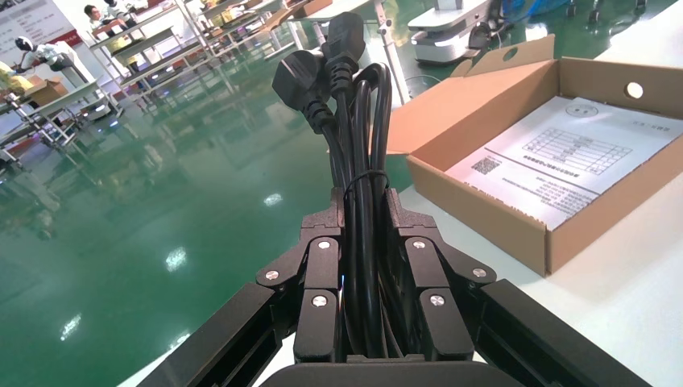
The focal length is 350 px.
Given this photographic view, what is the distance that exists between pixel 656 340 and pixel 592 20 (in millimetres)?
2405

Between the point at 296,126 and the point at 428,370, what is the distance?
232.6 centimetres

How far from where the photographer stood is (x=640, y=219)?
0.893ft

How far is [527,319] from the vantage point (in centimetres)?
8.6

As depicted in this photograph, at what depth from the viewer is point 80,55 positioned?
14.070 feet

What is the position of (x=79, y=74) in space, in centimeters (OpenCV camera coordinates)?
(-329.3, -154.3, 435.0)

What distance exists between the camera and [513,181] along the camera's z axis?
354 mm

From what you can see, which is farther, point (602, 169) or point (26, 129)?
point (26, 129)

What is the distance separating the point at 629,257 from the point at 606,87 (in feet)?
0.695

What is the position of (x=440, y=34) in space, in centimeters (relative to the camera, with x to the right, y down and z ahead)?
(57.3, -94.6, 201.8)

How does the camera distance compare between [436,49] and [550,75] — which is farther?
[436,49]

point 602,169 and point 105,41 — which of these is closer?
point 602,169

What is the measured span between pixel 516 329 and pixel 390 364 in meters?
0.039

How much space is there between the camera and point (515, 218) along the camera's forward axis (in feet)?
0.857

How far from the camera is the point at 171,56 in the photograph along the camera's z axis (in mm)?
4518

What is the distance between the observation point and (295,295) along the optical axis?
109 mm

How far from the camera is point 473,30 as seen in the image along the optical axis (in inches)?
79.44
